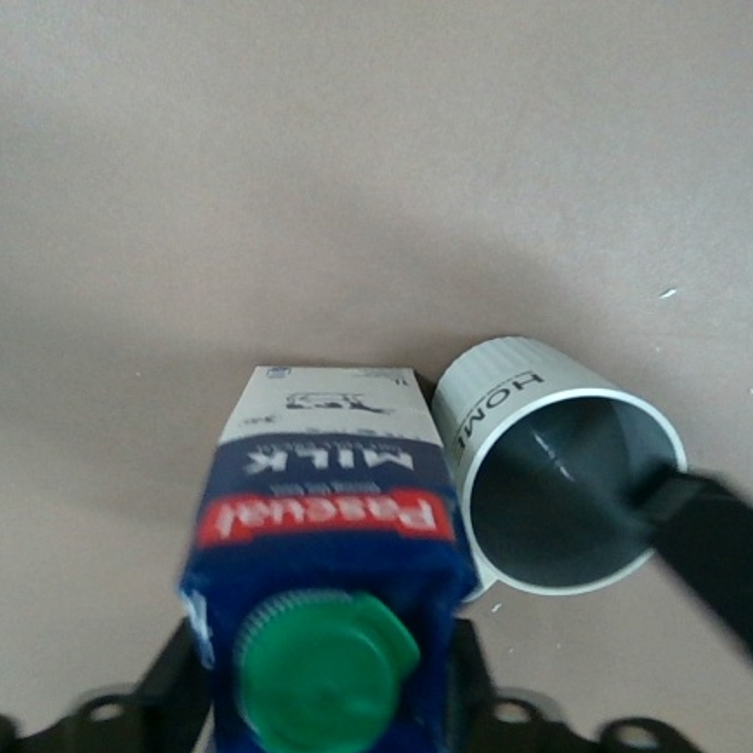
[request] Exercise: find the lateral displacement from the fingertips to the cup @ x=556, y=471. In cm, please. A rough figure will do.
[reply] 9 centimeters right
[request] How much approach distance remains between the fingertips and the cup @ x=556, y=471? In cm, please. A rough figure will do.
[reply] 12 centimeters
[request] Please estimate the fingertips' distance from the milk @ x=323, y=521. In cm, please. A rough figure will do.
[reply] 4 centimeters
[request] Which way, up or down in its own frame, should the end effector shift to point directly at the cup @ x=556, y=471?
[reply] up
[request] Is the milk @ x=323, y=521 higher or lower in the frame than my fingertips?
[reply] higher
